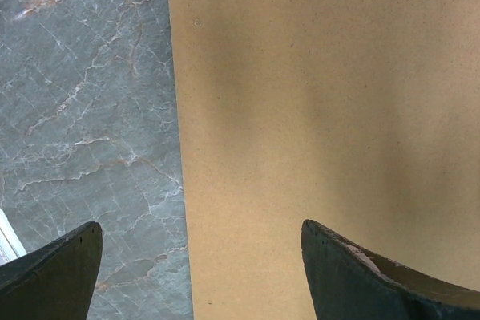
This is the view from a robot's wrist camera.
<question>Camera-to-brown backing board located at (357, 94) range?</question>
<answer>I'd estimate 180mm.</answer>
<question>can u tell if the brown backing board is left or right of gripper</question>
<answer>From what I can see, right.</answer>
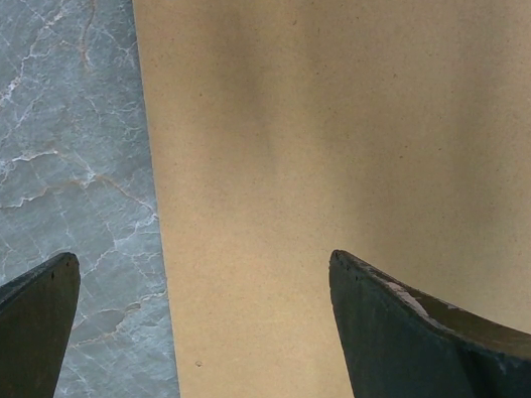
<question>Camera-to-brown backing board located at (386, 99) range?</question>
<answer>I'd estimate 172mm.</answer>
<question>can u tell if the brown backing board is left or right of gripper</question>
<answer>From what I can see, right.</answer>
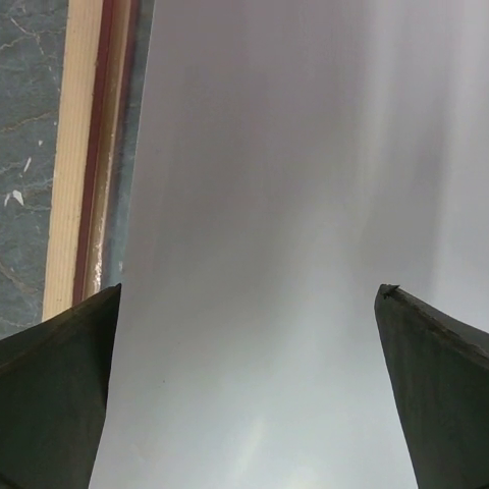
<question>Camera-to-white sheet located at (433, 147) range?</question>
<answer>I'd estimate 176mm.</answer>
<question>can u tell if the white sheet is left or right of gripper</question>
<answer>From what I can see, right.</answer>
